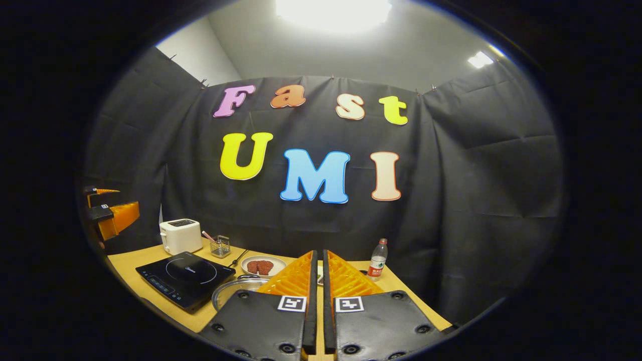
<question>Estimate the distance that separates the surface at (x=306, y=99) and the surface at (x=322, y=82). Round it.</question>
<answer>Looks like 23cm.</answer>
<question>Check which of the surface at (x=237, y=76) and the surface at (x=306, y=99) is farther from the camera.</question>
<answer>The surface at (x=237, y=76) is further away.</answer>
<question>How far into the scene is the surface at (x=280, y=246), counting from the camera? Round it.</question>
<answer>About 79cm from the camera.</answer>
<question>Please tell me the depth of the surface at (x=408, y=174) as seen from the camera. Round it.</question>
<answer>Its depth is about 86cm.</answer>
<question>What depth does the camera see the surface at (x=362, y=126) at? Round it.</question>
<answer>It's 91cm away.</answer>
